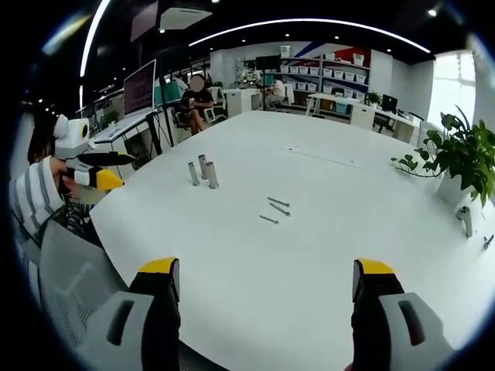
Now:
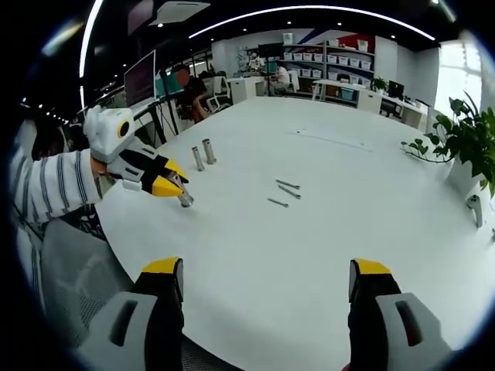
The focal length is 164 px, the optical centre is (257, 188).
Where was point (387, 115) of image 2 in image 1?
[380, 129]
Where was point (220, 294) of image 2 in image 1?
[215, 304]
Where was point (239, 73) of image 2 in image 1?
[235, 84]
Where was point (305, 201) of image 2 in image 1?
[296, 217]
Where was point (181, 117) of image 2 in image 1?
[176, 126]
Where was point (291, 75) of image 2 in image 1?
[287, 88]
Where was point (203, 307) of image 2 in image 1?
[198, 315]
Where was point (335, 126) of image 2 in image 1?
[327, 143]
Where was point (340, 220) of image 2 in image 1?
[328, 236]
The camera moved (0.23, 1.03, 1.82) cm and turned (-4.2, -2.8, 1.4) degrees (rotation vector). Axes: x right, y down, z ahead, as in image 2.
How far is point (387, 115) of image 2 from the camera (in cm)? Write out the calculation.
Match in image 1: (380, 129)
Lens distortion: too large to triangulate
Depth by eye ≈ 258.9 cm
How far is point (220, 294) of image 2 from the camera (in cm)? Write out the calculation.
Match in image 1: (215, 304)
Lens distortion: too large to triangulate
Depth by eye ≈ 18.0 cm
